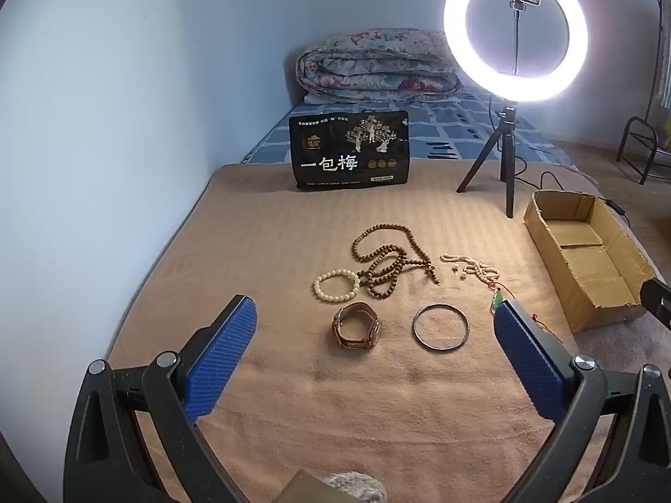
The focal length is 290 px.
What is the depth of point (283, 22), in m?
0.975
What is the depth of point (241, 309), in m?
0.096
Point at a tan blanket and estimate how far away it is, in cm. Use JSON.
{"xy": [449, 429], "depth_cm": 22.8}
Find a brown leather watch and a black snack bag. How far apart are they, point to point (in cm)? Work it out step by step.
Brown leather watch: pixel (359, 307), depth ≈ 35.0 cm
Black snack bag: pixel (336, 150), depth ≈ 55.3 cm
Gap across the image ≈ 25.3 cm
Depth gap = 55.3 − 35.0 = 20.3 cm
Distance = √(gap across the image² + depth gap²) = √(25.3² + 20.3²) = 32.4 cm
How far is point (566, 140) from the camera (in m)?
1.698
